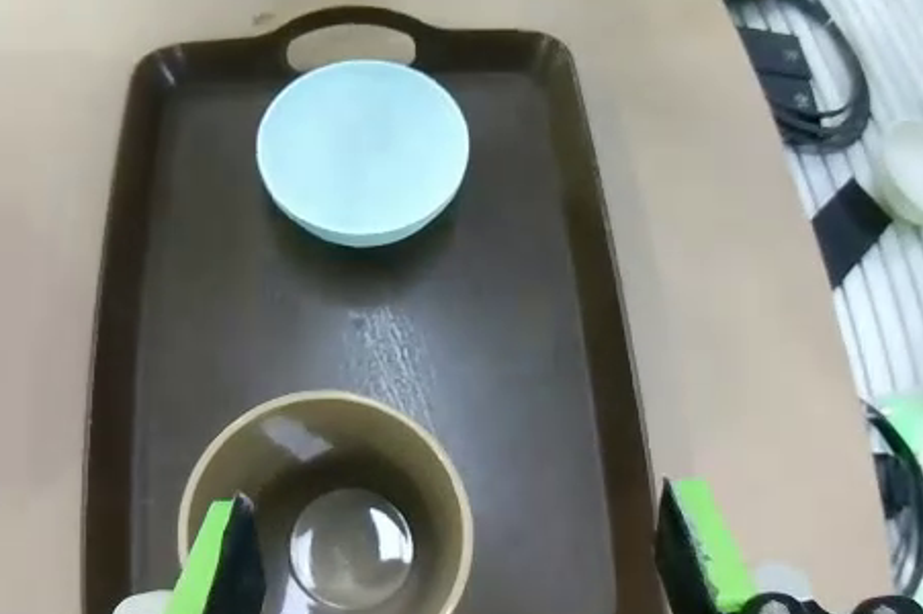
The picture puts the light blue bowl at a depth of 0.39 m.
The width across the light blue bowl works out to 0.11 m.
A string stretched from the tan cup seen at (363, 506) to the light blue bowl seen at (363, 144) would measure 0.19 m.
